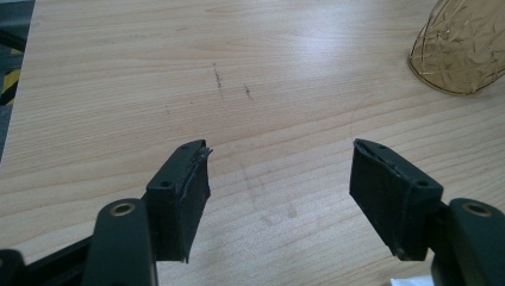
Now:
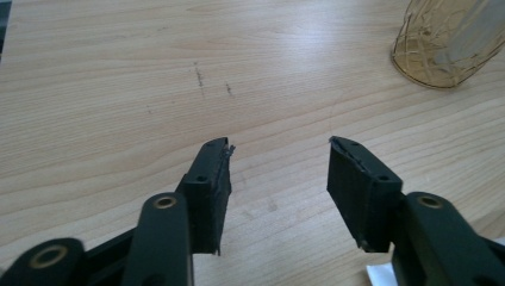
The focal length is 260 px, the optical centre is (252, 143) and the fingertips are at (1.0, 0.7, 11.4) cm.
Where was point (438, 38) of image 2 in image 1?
[457, 43]
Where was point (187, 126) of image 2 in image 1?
[206, 128]
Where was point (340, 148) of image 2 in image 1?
[366, 151]
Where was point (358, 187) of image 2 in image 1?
[392, 193]
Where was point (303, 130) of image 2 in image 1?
[323, 135]
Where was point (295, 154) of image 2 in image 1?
[316, 159]
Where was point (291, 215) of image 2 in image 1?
[311, 222]
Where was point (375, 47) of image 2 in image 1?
[396, 52]
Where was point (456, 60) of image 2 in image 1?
[475, 65]
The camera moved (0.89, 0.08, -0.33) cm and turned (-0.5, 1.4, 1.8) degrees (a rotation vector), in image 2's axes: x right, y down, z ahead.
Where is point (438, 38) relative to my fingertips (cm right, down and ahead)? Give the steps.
Match in image 1: (457, 43)
Lens distortion: small
With the camera's turn undone = (457, 43) rotated by (0.5, -1.4, -1.8) degrees = (444, 36)
Shift in x = 444 − 438 = 6 px, too small to triangulate
Depth by eye ≈ 20.7 cm
Right of the camera ≈ 15.0 cm
Down from the camera ≈ -8.4 cm
Offset = (right, down, depth) − fingertips = (15.0, -8.4, 20.7) − (1.0, 0.7, 11.4) = (14.0, -9.1, 9.3) cm
Between the fingers? no
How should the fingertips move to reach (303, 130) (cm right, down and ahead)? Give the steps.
Match in image 1: (323, 135)
Lens distortion: small
With the camera's turn undone = (323, 135) rotated by (0.5, -1.4, -1.8) degrees = (316, 131)
Shift in x = 316 − 303 = 13 px
Pixels from centre = 316 − 252 = 64 px
Depth = (focal length × move right − pixels from centre × move ahead) ÷ shift = (260 × 0.89 − 64 × (-0.33)) ÷ 13 = (231.4 − (-21.12)) ÷ 13 = 252.52 ÷ 13 = 19.4 cm
Right of the camera = (x − centre x) × depth ÷ focal length = (303 − 252) × 19.4 ÷ 260 = 3.8 cm
Down from the camera = (y − centre y) × depth ÷ focal length = (130 − 143) × 19.4 ÷ 260 = -1.0 cm
Offset = (right, down, depth) − fingertips = (3.8, -1.0, 19.4) − (1.0, 0.7, 11.4) = (2.8, -1.7, 8.0) cm
Between the fingers? no
